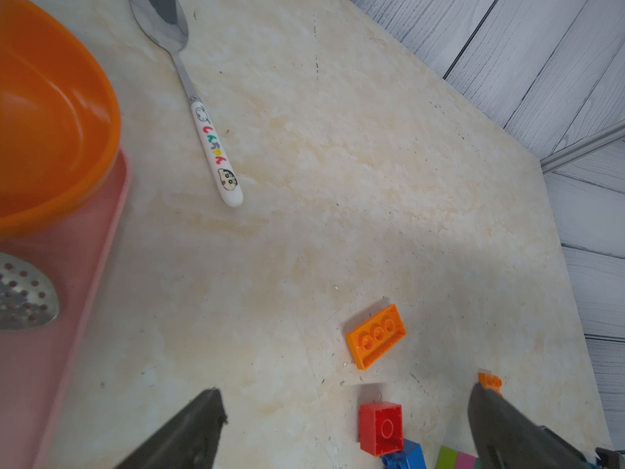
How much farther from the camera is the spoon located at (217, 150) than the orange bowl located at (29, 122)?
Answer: 5.0 centimeters.
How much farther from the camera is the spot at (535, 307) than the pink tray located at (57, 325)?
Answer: 28.2 centimeters.
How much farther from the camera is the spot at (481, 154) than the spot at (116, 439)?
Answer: 34.4 centimeters.
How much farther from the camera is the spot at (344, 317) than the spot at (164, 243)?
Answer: 4.9 centimeters.
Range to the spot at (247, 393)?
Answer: 18.5 centimeters.
